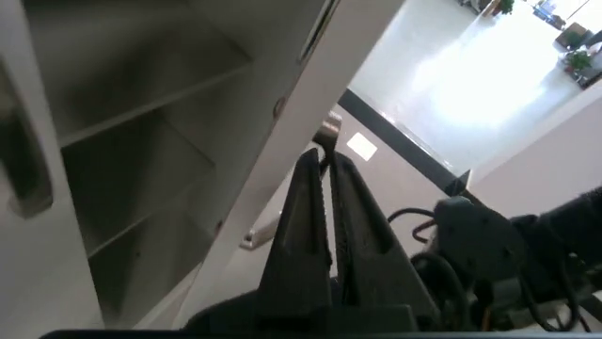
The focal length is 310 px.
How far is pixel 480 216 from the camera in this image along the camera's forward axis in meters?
0.235

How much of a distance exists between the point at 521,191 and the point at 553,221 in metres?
1.311

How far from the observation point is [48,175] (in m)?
0.145

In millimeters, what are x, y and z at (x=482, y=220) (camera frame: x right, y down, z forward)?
(138, 35, 233)

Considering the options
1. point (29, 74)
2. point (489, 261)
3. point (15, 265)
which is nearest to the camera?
point (29, 74)

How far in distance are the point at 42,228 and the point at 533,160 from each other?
1.547m

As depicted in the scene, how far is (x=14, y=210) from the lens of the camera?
14.2 centimetres

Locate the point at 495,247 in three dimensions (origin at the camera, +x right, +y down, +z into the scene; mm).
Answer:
(143, 54, 225)

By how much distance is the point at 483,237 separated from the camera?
0.227 metres

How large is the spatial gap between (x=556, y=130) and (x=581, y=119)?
0.080 m

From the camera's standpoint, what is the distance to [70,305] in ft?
0.791

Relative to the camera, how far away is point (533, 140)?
124.1 cm

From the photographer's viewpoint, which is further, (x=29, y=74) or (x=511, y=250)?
(x=511, y=250)

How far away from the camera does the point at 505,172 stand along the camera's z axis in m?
1.333

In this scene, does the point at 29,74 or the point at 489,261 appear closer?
the point at 29,74

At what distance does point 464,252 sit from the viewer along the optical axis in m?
0.230

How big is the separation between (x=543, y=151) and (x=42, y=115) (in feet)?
5.059

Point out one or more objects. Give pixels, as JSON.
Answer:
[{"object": "shelves", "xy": [139, 110]}]
